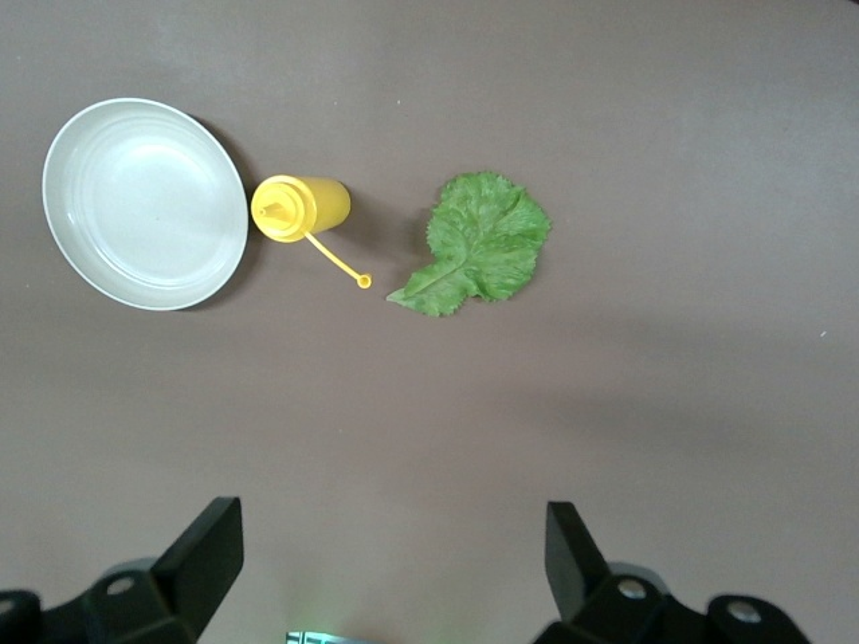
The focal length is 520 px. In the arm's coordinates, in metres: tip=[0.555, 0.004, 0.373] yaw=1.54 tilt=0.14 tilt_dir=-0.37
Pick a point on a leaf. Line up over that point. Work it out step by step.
Leaf: at (487, 228)
Going straight down, the gripper lands at: (435, 293)
Error right in the image ≈ 0.050 m
Error up in the image ≈ 0.064 m
Image right, in the arm's axes = (cos(yaw), sin(yaw)) = (cos(1.54), sin(1.54)) = (0.031, 1.000)
Image up, in the arm's axes = (-sin(yaw), cos(yaw)) = (-1.000, 0.031)
Move = error right × image right + error up × image up = 0.050 × (0.031, 1.000) + 0.064 × (-1.000, 0.031) = (-0.062, 0.052) m
Goal = tip + move = (0.555, 0.004) + (-0.062, 0.052) = (0.493, 0.056) m
Length of the move = √((-0.062)² + 0.052²) = 0.081 m
Lined up before moving (within 0.02 m)? 0.081 ≥ 0.02, so no
